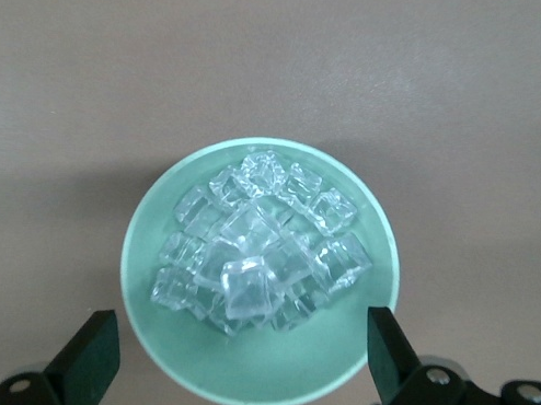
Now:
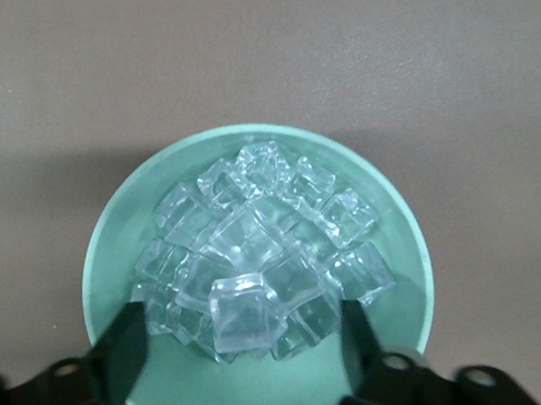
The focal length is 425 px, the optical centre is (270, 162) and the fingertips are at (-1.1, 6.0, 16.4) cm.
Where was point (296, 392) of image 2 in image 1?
[292, 355]
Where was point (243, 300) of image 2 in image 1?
[248, 276]
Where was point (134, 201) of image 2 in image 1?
[159, 202]
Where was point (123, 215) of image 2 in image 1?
[151, 212]
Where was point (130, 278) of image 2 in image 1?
[155, 264]
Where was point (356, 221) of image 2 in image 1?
[338, 214]
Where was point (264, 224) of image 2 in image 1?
[265, 218]
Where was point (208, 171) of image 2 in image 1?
[218, 176]
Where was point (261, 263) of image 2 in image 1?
[262, 248]
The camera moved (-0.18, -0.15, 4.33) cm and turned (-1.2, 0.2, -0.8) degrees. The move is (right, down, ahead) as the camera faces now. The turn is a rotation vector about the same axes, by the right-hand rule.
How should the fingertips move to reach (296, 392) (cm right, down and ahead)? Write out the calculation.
Match in image 1: (292, 355)
Lens distortion: small
Without the rotation = (292, 355) rotated by (1.2, -0.2, 0.8) degrees = (288, 345)
Disparity in y = 345 - 392 = -47 px
Pixels from centre = 345 - 162 = 183 px
Depth = (focal length · move down - pixels from centre · move ahead) / disparity = (425 · (-0.15) - 183 · 4.33) / (-47) = (-63.75 - 792.39) / (-47) = -856.14 / (-47) = 18.2 cm
Right of the camera = (x - centre x) · depth / focal length = (296 - 270) · 18.2 / 425 = 1.1 cm
Down from the camera = (y - centre y) · depth / focal length = (392 - 162) · 18.2 / 425 = 9.8 cm
From the fingertips = (right, down, depth) - fingertips = (1.1, 9.8, 18.2) - (-1.1, 6.0, 16.4) = (2.2, 3.8, 1.8) cm
Between the fingers? no
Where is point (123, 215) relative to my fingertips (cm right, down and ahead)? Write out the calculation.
Match in image 1: (151, 212)
Lens distortion: small
Without the rotation = (151, 212) rotated by (1.2, -0.2, 0.8) degrees = (149, 201)
Disparity in x = 149 - 123 = 26 px
Pixels from centre = 149 - 270 = -121 px
Depth = (focal length · move right - pixels from centre · move ahead) / disparity = (425 · (-0.18) - (-121) · 4.33) / 26 = (-76.5 - (-523.93)) / 26 = 447.43 / 26 = 17.2 cm
Right of the camera = (x - centre x) · depth / focal length = (123 - 270) · 17.2 / 425 = -5.9 cm
Down from the camera = (y - centre y) · depth / focal length = (215 - 162) · 17.2 / 425 = 2.1 cm
From the fingertips = (right, down, depth) - fingertips = (-5.9, 2.1, 17.2) - (-1.1, 6.0, 16.4) = (-4.8, -3.9, 0.8) cm
Between the fingers? no
